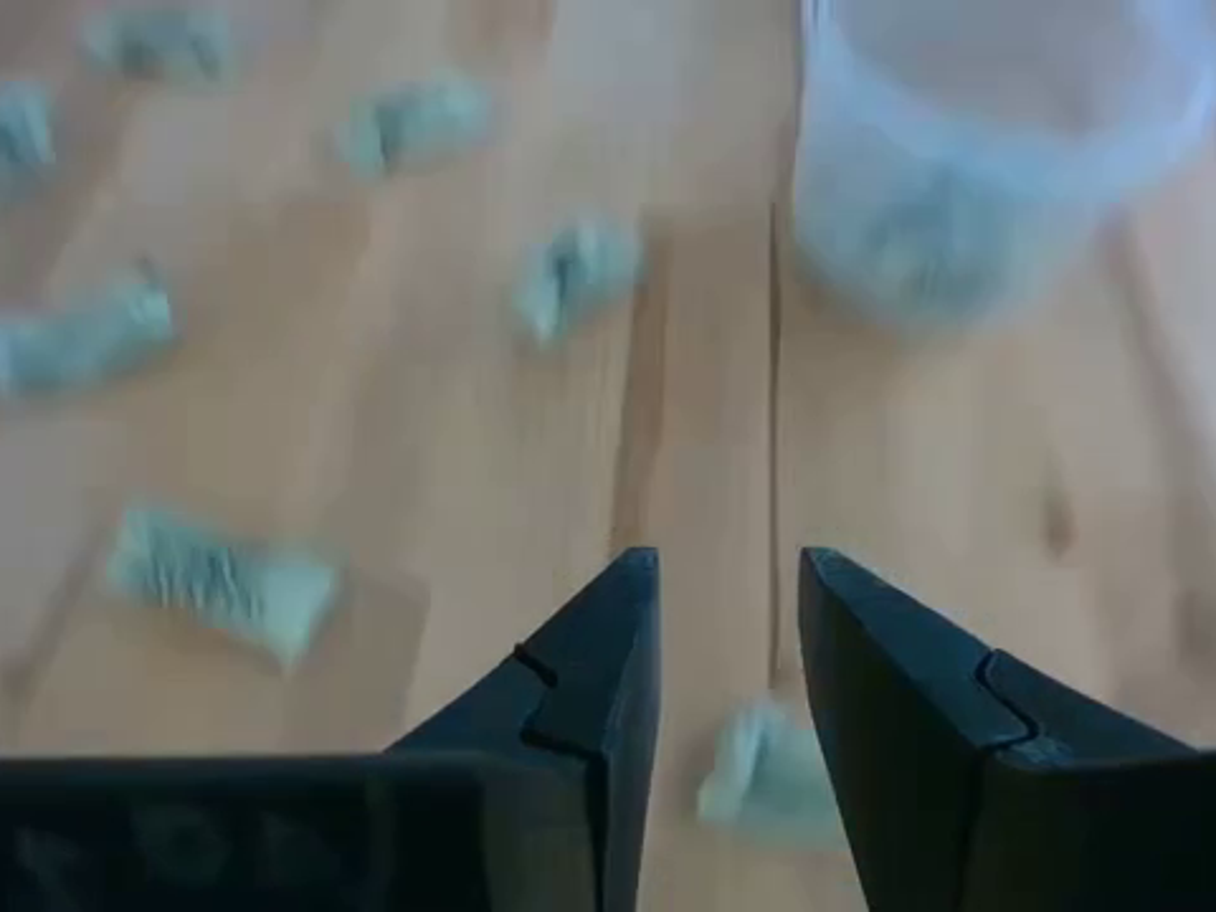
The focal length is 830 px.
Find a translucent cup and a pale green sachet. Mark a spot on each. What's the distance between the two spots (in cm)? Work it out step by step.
Translucent cup: pixel (913, 226), depth ≈ 21.3 cm
Pale green sachet: pixel (254, 586), depth ≈ 19.9 cm
Difference across the image ≈ 18.7 cm
Depth difference = 21.3 - 19.9 = 1.4 cm
Distance = √(difference across the image² + depth difference²) = √(18.7² + 1.4²) = 18.8 cm
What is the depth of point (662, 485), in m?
0.231
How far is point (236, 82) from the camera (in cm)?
29.5
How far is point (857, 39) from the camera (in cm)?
24.0
